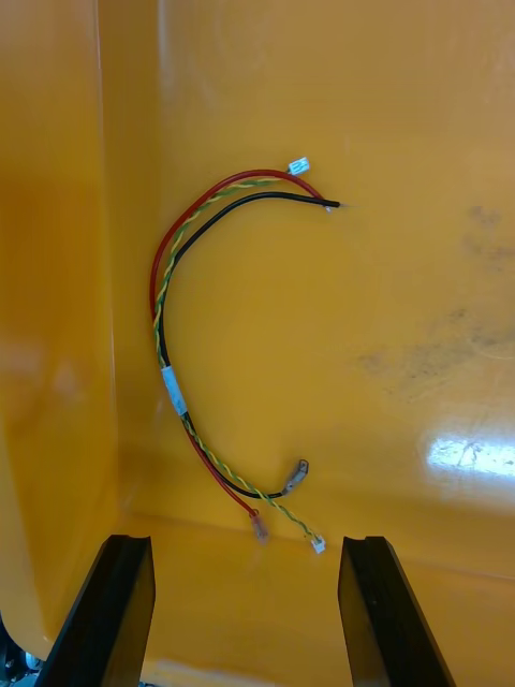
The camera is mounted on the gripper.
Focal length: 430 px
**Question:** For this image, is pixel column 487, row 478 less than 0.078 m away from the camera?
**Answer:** nope

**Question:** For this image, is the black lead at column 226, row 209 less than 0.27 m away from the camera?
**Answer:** yep

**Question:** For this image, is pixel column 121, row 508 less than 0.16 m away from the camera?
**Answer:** nope

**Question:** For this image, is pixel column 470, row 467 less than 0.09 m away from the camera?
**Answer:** nope

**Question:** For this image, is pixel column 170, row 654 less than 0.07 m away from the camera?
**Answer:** nope

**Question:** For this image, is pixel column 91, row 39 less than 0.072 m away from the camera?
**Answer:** nope

